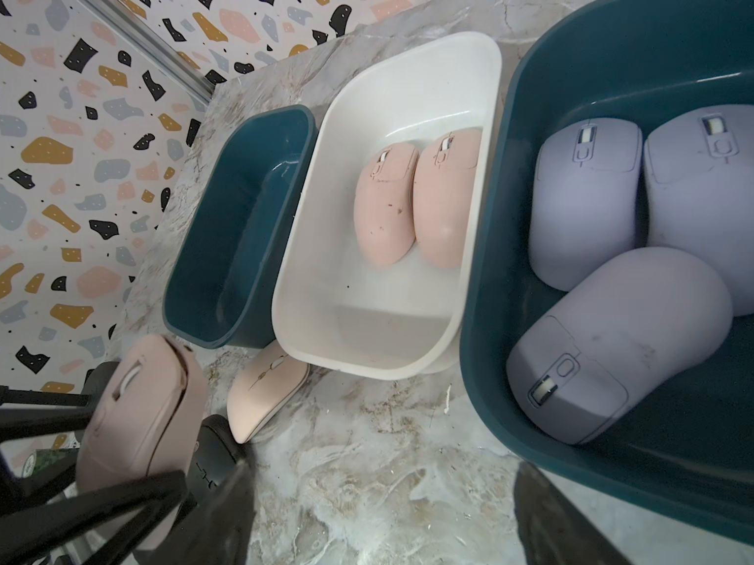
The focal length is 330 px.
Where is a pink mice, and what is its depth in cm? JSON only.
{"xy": [446, 169], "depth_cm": 24.8}
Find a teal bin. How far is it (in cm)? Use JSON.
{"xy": [738, 452], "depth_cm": 15.4}
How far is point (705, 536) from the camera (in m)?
0.155
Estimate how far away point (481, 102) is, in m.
0.276
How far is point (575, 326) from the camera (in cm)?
17.2
